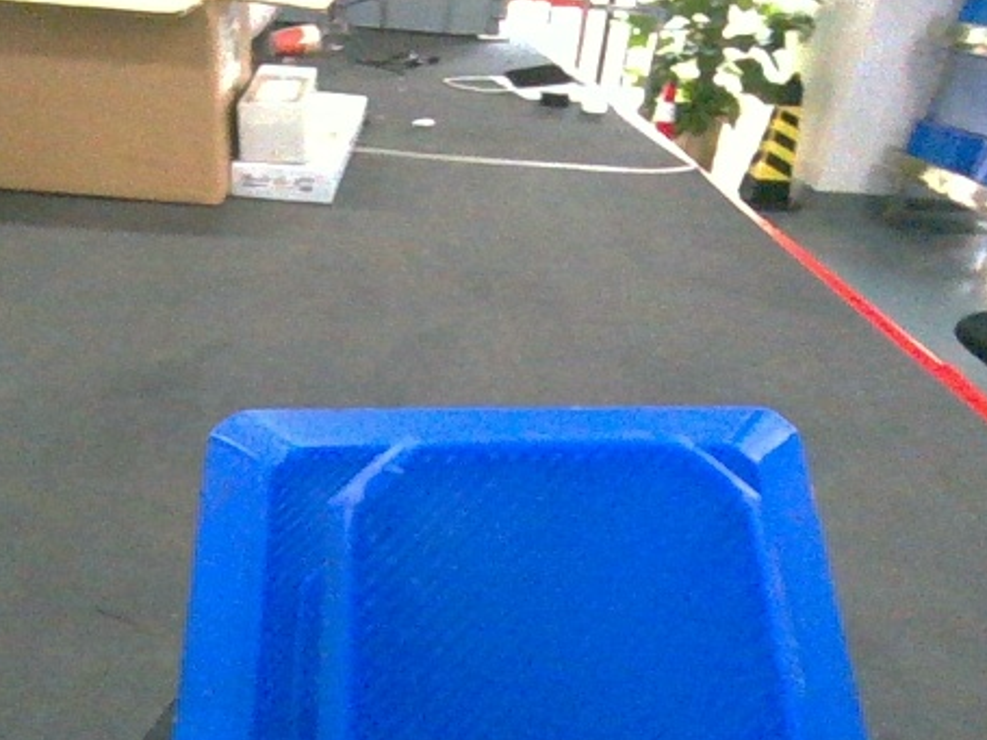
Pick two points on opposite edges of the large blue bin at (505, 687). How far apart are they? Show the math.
Real span ≈ 5.0 cm
Edges: (181, 687), (853, 687)
Span in pixels = 853 - 181 = 672 px
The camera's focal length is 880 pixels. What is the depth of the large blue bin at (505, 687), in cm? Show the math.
Distance = focal length * real span / span in pixels = 880 * 5.0 / 672 = 6.5 cm
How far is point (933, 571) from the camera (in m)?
0.60
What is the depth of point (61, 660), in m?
0.47
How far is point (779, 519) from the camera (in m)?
0.07
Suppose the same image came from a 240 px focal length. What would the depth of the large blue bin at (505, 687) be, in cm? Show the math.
Distance = focal length * real span / span in pixels = 240 * 5.0 / 672 = 1.8 cm
